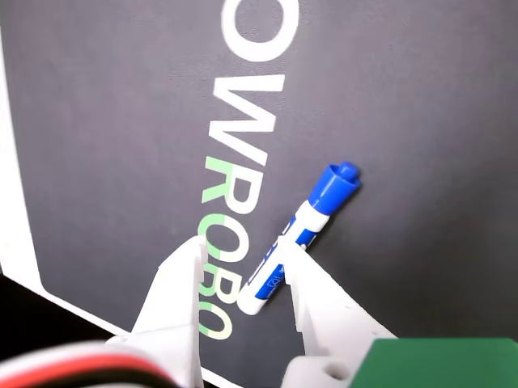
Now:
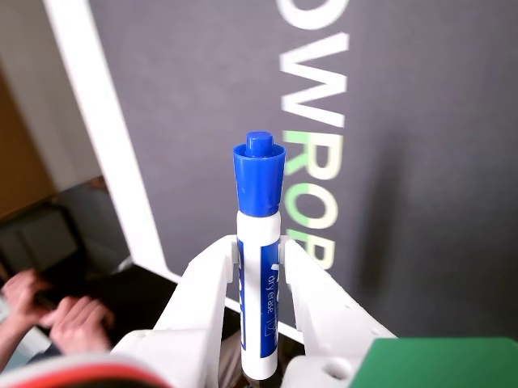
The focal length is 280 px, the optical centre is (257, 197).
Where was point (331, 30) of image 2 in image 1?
[271, 68]
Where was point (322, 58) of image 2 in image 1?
[257, 93]
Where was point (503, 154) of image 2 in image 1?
[401, 220]
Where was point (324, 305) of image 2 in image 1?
on the gripper
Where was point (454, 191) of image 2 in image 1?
[356, 246]
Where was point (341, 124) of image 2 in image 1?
[264, 163]
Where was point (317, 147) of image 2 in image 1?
[237, 180]
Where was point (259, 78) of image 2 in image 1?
[188, 95]
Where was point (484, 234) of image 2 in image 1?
[376, 288]
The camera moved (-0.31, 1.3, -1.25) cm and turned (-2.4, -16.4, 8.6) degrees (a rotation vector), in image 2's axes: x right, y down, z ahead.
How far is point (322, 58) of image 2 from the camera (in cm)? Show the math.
In image 1: (257, 93)
Lens distortion: small
With the camera's turn undone = (257, 93) rotated by (2.4, 16.4, -8.6) degrees = (322, 71)
Shift in y = 71 - 58 = 13 px
Pixels from centre = 71 - 197 = -126 px
Depth = (focal length · move down - pixels from centre · move ahead) / shift = (280 · 1.3 - (-126) · (-1.25)) / 13 = (364 - 157.5) / 13 = 206.5 / 13 = 15.9 cm
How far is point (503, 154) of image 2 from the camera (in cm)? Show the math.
In image 1: (401, 220)
Lens distortion: small
With the camera's turn undone = (401, 220) rotated by (2.4, 16.4, -8.6) degrees = (525, 178)
Shift in y = 178 - 154 = 24 px
Pixels from centre = 178 - 197 = -19 px
Depth = (focal length · move down - pixels from centre · move ahead) / shift = (280 · 1.3 - (-19) · (-1.25)) / 24 = (364 - 23.75) / 24 = 340.25 / 24 = 14.2 cm
